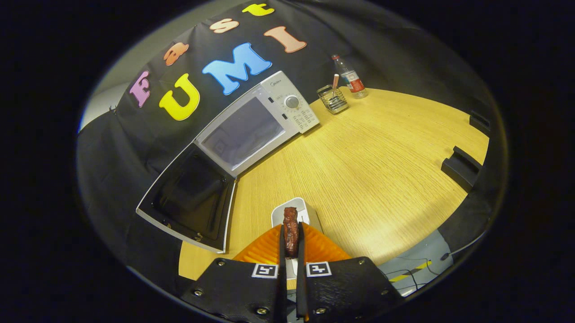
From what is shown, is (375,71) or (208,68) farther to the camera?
(208,68)

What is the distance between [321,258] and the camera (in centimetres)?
7.9

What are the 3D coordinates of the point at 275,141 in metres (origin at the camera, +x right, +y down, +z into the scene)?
(-0.055, -0.101, 0.493)

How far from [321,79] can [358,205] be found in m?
0.84

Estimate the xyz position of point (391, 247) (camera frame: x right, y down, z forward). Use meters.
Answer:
(0.121, 0.112, 0.120)

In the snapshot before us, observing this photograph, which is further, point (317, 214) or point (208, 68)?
point (208, 68)

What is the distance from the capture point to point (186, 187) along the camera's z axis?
0.29 m

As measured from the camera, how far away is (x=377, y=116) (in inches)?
12.52

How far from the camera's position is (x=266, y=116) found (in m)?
0.44

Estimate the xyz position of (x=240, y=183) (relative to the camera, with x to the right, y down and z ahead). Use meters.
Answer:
(-0.184, 0.066, 0.505)

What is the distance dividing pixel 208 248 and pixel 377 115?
1.813 ft

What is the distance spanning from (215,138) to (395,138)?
511 millimetres

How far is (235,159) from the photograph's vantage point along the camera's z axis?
1.745 feet

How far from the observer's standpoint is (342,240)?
171mm

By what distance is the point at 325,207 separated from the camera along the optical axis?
0.23 meters

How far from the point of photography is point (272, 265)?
0.216 feet

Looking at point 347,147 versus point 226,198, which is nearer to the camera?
point 347,147

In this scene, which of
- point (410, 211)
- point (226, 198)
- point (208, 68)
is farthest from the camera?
point (208, 68)

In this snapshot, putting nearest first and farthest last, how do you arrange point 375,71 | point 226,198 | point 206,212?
point 206,212 → point 226,198 → point 375,71

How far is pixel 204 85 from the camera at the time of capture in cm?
63.2

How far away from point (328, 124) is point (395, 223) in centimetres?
37.8

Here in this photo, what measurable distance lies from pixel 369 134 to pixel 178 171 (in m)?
0.47

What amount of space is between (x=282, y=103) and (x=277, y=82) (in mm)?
77
